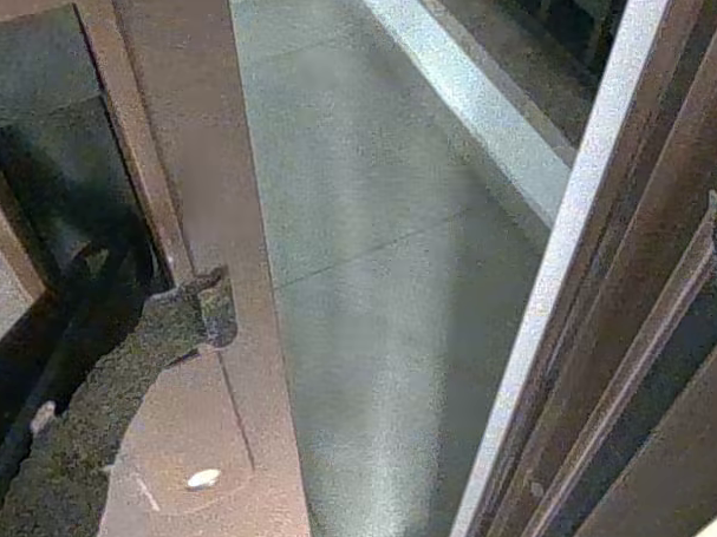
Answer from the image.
Q1. Depth to the spot at 411,467, please.
A1. It's 1.15 m away.

Q2. When you look at this picture and think about how far things are from the camera, which would you say is nearer, the spot at 346,473 or the balcony floor seen at 373,215?
A2. The spot at 346,473 is closer.

Q3. How far would I have to move to get from the spot at 341,187 to the balcony floor seen at 373,215 in a straight line?
A3. About 0.09 m.

Q4. The spot at 341,187 — depth?
A4. About 1.41 m.

Q5. What's the straight distance from the spot at 454,305 over to the spot at 346,473?
A5. roughly 0.34 m

Q6. For the log: distance between the spot at 362,531 and the spot at 411,467?
A6. I'd say 0.12 m.

Q7. Let me know the depth of the spot at 362,531.
A7. Roughly 1.11 m.

Q8. Depth reading at the spot at 440,512?
A8. The depth is 1.12 m.

